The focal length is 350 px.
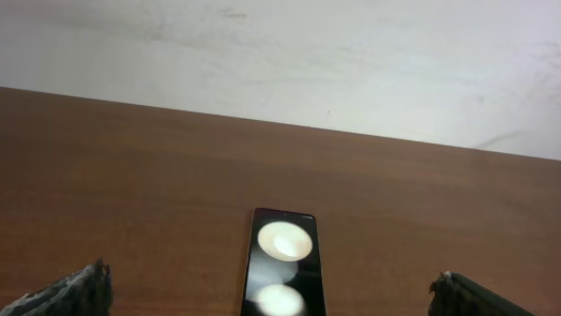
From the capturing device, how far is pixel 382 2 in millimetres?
541

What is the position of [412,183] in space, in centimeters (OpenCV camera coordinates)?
(19.5, 3.8, 51.4)

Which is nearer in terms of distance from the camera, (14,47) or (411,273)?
(411,273)

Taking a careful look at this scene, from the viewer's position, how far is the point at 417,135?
0.66 meters

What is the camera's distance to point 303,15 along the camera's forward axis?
0.55 meters

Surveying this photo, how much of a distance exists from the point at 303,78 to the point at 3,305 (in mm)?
485

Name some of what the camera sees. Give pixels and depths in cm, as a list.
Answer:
- pale wall (278,36): 56.0 cm

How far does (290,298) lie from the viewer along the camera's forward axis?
29.7 cm

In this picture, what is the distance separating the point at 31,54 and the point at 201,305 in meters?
0.52

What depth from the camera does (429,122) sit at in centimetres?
64.3

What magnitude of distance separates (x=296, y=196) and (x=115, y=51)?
1.246ft

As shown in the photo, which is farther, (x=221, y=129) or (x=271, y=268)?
(x=221, y=129)

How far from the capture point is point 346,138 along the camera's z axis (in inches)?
24.26

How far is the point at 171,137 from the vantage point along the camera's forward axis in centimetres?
51.8

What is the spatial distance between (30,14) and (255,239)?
49.8 cm

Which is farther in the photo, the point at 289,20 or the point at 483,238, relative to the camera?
the point at 289,20

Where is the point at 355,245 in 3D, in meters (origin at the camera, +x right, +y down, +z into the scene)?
(0.081, 0.095, 0.373)

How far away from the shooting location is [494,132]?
658 millimetres
